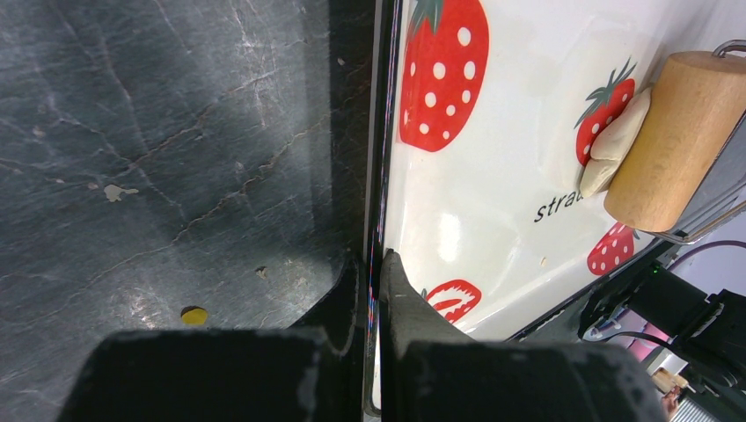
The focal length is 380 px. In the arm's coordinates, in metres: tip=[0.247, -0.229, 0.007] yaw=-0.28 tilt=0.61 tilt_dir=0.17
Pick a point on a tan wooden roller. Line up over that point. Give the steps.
Tan wooden roller: pixel (698, 100)
Spot straight below the gripper: (367, 252)
Gap right in the image ≈ 0.177 m
Gap up in the image ≈ 0.036 m
Image right, in the arm's axes = (cos(yaw), sin(yaw)) = (cos(-0.28), sin(-0.28)) = (0.961, -0.276)
Image up, in the arm's axes = (-sin(yaw), cos(yaw)) = (0.276, 0.961)
Move = gap right · image right + gap up · image up = 0.177 · (0.961, -0.276) + 0.036 · (0.276, 0.961) = (0.180, -0.014) m
New position = tip + move = (0.247, -0.229) + (0.180, -0.014) = (0.427, -0.243) m
Length of the move = √(0.180² + (-0.014)²) = 0.181 m
Lined up to begin with (within 0.02 m)? 0.181 ≥ 0.02, so no
